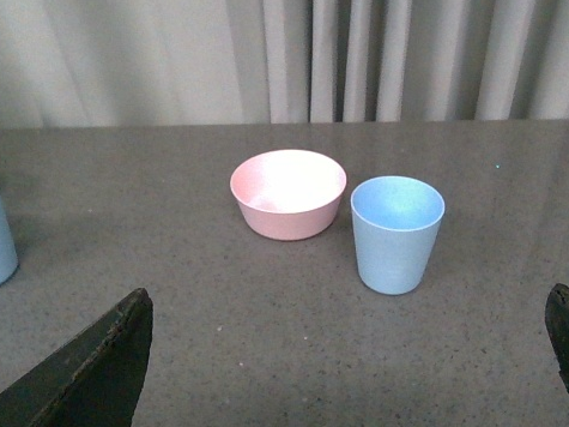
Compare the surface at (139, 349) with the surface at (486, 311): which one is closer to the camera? The surface at (139, 349).
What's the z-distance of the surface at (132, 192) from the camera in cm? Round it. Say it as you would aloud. Fifty-nine centimetres.
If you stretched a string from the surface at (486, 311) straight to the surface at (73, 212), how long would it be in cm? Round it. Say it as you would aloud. Forty-five centimetres.
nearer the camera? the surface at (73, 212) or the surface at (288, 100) The surface at (73, 212).
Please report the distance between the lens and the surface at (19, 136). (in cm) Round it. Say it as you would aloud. Seventy-three centimetres.
